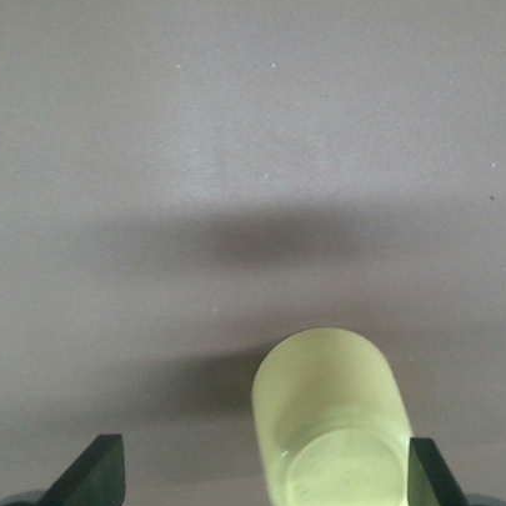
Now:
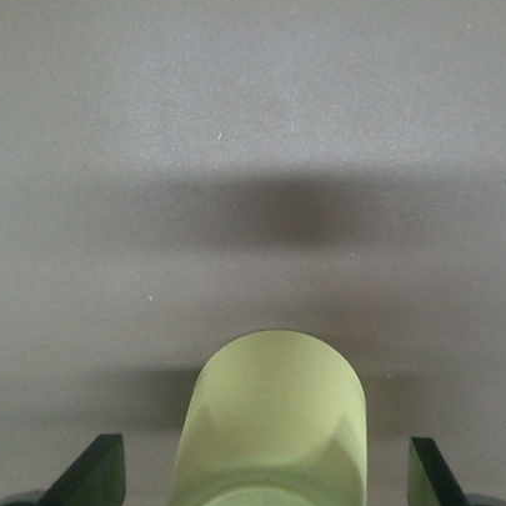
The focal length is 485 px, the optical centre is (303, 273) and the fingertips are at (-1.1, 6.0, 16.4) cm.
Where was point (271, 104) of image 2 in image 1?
[305, 149]
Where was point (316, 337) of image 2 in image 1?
[350, 330]
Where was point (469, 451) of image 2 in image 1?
[478, 413]
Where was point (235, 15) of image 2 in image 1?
[273, 83]
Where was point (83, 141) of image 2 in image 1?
[155, 187]
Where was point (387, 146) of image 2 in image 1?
[397, 176]
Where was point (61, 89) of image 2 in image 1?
[137, 147]
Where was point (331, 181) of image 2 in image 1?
[354, 206]
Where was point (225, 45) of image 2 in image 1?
[267, 106]
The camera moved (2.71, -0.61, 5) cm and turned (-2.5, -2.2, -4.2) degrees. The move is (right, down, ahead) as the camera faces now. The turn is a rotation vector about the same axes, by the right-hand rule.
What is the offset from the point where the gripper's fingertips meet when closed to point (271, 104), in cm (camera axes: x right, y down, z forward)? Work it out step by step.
Same point in image 1: (305, 149)
Lens distortion: small
Corrected for the turn = (305, 149) rotated by (2.5, 2.2, 4.2) degrees = (334, 127)
Disparity in x = 334 - 271 = 63 px
Pixels from centre = 334 - 303 = 31 px
Depth = (focal length * move right - pixels from centre * move ahead) / disparity = (485 * 2.71 - 31 * 5) / 63 = (1314.35 - 155) / 63 = 1159.35 / 63 = 18.4 cm
Right of the camera = (x - centre x) * depth / focal length = (271 - 303) * 18.4 / 485 = -1.2 cm
Down from the camera = (y - centre y) * depth / focal length = (104 - 273) * 18.4 / 485 = -6.4 cm
From the fingertips = (right, down, depth) - fingertips = (-1.2, -6.4, 18.4) - (-1.1, 6.0, 16.4) = (-0.1, -12.4, 2.0) cm
Between the fingers? no
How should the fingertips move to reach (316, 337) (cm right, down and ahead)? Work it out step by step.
Same point in image 1: (350, 330)
Lens distortion: small
Corrected for the turn = (350, 330) rotated by (2.5, 2.2, 4.2) degrees = (365, 313)
Disparity in x = 365 - 316 = 49 px
Pixels from centre = 365 - 303 = 62 px
Depth = (focal length * move right - pixels from centre * move ahead) / disparity = (485 * 2.71 - 62 * 5) / 49 = (1314.35 - 310) / 49 = 1004.35 / 49 = 20.5 cm
Right of the camera = (x - centre x) * depth / focal length = (316 - 303) * 20.5 / 485 = 0.5 cm
Down from the camera = (y - centre y) * depth / focal length = (337 - 273) * 20.5 / 485 = 2.7 cm
From the fingertips = (right, down, depth) - fingertips = (0.5, 2.7, 20.5) - (-1.1, 6.0, 16.4) = (1.6, -3.3, 4.1) cm
Between the fingers? no
